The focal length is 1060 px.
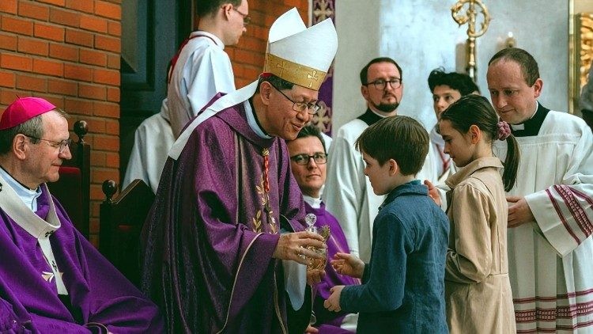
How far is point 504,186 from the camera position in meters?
5.22

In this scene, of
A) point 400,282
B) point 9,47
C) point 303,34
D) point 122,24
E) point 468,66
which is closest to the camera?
point 400,282

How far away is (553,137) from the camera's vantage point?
5.47 meters

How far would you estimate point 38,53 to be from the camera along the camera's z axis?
5.60 metres

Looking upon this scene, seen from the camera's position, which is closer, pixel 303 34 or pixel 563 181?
pixel 303 34

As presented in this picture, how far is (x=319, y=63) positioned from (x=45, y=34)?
1.78 meters

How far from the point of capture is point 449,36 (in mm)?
9359

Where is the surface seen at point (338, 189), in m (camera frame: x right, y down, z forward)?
(0.25, 0.13, 6.32)

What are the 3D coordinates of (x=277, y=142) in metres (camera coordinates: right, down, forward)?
(-0.08, -0.11, 4.80)

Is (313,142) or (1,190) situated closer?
(1,190)

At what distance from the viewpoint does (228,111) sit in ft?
15.0

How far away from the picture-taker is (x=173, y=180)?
448 cm

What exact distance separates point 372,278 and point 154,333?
1.03m

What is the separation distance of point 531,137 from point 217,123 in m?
1.85

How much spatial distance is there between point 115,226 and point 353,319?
133 centimetres

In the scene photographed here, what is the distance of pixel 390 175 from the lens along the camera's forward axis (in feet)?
13.5

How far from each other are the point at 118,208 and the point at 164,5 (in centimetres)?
238

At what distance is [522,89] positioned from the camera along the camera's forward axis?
17.4 feet

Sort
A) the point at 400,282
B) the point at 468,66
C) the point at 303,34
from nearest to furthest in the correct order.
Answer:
1. the point at 400,282
2. the point at 303,34
3. the point at 468,66

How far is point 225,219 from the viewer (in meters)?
4.43

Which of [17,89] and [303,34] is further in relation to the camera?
[17,89]

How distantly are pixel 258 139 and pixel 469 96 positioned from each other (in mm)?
944

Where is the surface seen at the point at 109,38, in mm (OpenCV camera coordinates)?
(-1067, -733, 6059)
